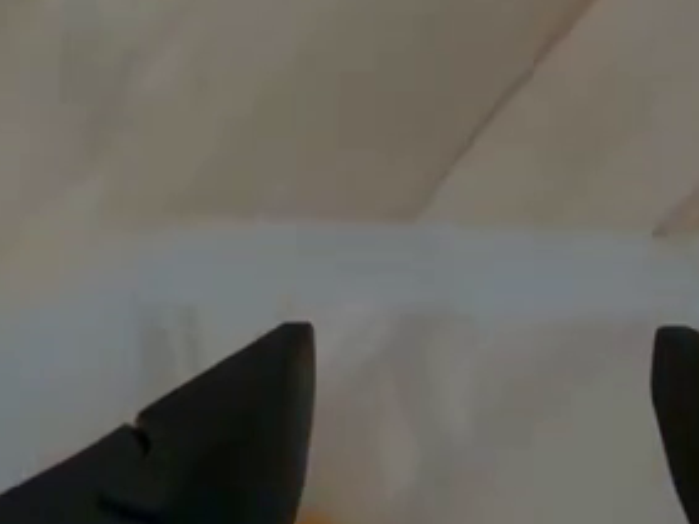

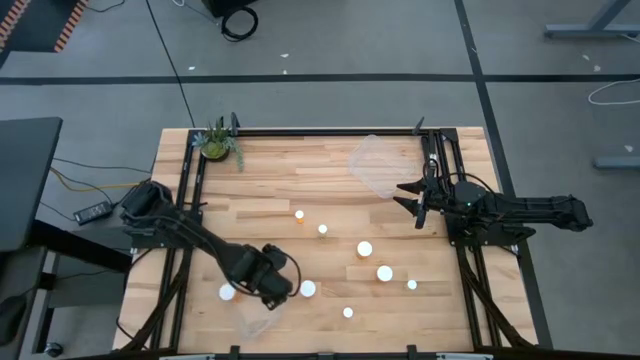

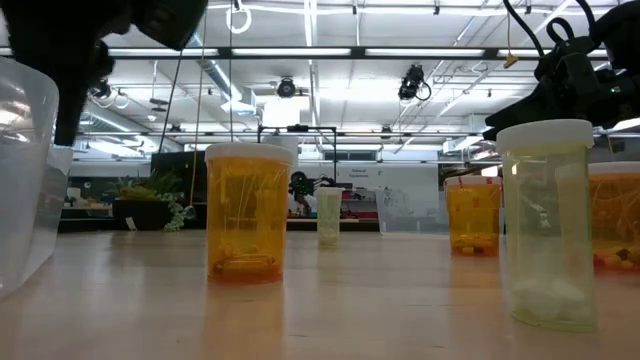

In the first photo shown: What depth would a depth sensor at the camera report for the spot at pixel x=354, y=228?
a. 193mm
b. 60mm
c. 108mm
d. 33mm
a

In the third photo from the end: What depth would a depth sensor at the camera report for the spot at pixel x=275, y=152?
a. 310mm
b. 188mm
b

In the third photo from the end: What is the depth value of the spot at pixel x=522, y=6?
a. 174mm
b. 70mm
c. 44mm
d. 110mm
a

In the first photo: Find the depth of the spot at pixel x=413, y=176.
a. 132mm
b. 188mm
b

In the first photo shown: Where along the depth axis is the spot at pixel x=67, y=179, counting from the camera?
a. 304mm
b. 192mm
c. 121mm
b

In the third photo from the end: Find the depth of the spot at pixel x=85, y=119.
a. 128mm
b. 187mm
b

